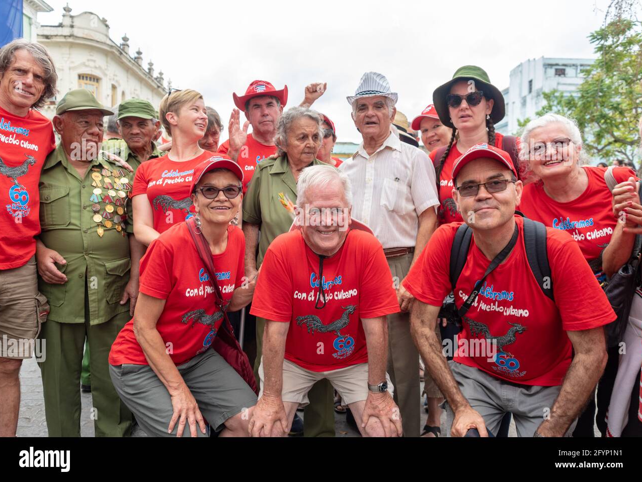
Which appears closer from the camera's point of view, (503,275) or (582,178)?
(503,275)

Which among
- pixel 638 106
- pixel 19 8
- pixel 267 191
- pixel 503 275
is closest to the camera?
pixel 503 275

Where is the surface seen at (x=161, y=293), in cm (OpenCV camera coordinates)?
(-93, 31, 277)

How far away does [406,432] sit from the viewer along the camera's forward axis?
11.3 feet

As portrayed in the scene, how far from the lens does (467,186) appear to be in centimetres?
260

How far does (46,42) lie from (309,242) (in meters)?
32.8

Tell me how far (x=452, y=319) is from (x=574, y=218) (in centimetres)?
102

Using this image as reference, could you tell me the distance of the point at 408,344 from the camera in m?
3.51

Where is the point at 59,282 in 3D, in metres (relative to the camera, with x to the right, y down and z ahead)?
(-1.90, 0.30, 3.45)

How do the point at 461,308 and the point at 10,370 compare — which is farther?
the point at 10,370

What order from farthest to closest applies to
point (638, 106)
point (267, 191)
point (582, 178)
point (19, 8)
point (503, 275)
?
1. point (638, 106)
2. point (19, 8)
3. point (267, 191)
4. point (582, 178)
5. point (503, 275)

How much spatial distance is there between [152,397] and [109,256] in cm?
134

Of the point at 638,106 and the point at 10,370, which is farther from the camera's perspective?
the point at 638,106

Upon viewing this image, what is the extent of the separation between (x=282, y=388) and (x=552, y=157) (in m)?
2.20

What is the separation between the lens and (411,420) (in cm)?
347

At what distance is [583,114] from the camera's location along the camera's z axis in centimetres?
1539

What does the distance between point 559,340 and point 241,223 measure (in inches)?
95.3

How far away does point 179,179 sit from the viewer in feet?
12.1

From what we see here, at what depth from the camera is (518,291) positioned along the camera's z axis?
2.54 metres

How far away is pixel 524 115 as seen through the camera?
46375mm

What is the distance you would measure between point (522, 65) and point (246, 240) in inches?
1999

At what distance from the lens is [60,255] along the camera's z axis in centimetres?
349

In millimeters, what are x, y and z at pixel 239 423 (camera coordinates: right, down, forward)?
(-502, 1129, 2928)
